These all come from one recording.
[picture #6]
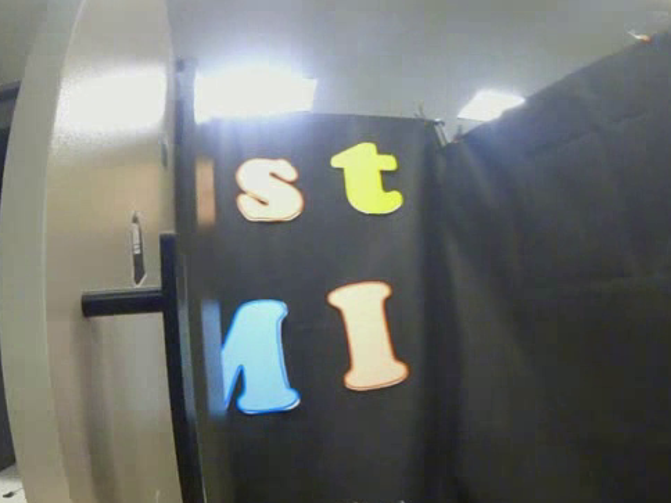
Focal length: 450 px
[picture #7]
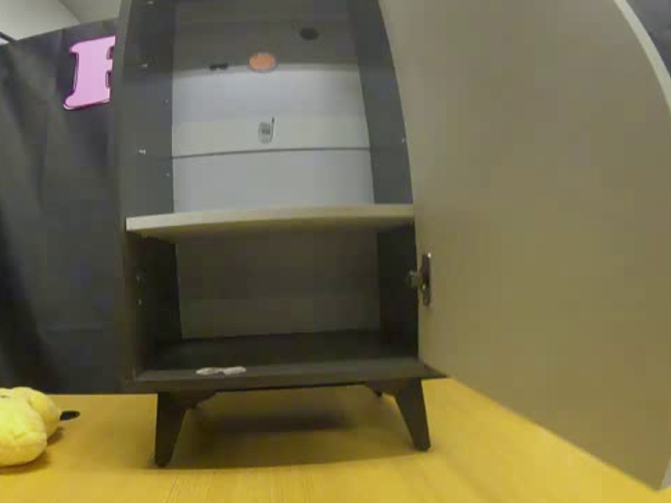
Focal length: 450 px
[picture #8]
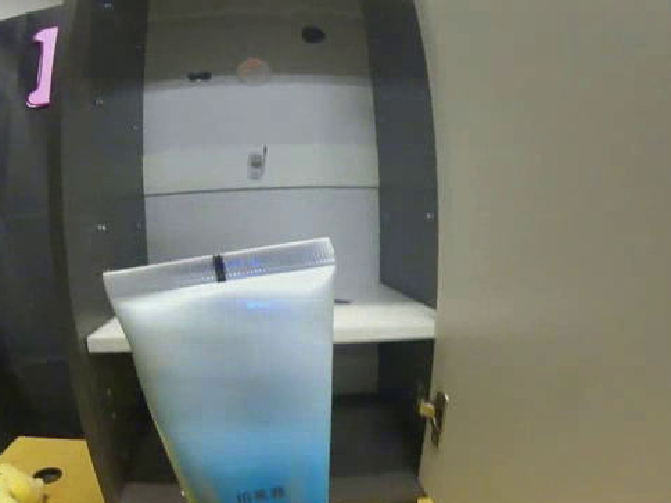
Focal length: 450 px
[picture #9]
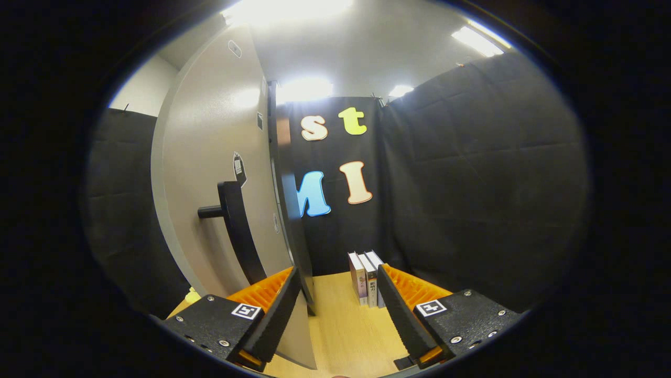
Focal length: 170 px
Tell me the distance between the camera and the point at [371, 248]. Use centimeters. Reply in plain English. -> The camera is separated from the point at [371, 248] by 93.1 cm.
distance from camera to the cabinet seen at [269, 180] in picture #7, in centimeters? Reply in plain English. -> Relative to the camera, the cabinet seen at [269, 180] in picture #7 sits at a depth of 78.4 cm.
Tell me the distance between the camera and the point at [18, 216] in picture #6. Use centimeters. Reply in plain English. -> Relative to the camera, the point at [18, 216] in picture #6 sits at a depth of 10.9 cm.
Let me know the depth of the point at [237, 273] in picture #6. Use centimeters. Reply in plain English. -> The point at [237, 273] in picture #6 lies at roughly 89.3 cm from the camera.
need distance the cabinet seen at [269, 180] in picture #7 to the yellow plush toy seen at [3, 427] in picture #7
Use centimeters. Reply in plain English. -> The distance separating the cabinet seen at [269, 180] in picture #7 and the yellow plush toy seen at [3, 427] in picture #7 is roughly 61.6 cm.
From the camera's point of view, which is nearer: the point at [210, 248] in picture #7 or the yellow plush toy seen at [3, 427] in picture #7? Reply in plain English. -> Between the point at [210, 248] in picture #7 and the yellow plush toy seen at [3, 427] in picture #7, the one more in the foreground is the yellow plush toy seen at [3, 427] in picture #7.
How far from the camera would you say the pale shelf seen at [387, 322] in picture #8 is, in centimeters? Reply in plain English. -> The distance between the lens and the pale shelf seen at [387, 322] in picture #8 is 41.7 cm.
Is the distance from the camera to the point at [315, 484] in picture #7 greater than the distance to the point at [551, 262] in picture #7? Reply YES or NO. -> YES
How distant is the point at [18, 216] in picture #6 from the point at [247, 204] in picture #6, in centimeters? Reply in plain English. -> A straight line from the point at [247, 204] in picture #6 to the point at [18, 216] in picture #6 would be 84.2 cm long.
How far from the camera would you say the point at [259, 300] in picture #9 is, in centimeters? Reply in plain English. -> The distance from the camera to the point at [259, 300] in picture #9 is 8.2 cm.
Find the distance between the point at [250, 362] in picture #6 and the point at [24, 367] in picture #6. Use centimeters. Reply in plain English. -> The straight-line distance between the point at [250, 362] in picture #6 and the point at [24, 367] in picture #6 is 78.0 cm.
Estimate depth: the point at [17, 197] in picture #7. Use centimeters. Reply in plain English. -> Seen from the camera, the point at [17, 197] in picture #7 lies at a depth of 85.6 cm.
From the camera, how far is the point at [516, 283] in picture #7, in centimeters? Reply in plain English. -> In camera coordinates, the point at [516, 283] in picture #7 has a depth of 33.1 cm.
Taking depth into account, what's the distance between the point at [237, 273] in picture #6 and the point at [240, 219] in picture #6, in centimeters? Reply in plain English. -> The point at [237, 273] in picture #6 and the point at [240, 219] in picture #6 sit about 13.4 cm from each other.
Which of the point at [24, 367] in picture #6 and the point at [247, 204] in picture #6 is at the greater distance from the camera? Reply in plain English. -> In terms of distance to the camera, between the point at [24, 367] in picture #6 and the point at [247, 204] in picture #6 the larger belongs to the point at [247, 204] in picture #6.
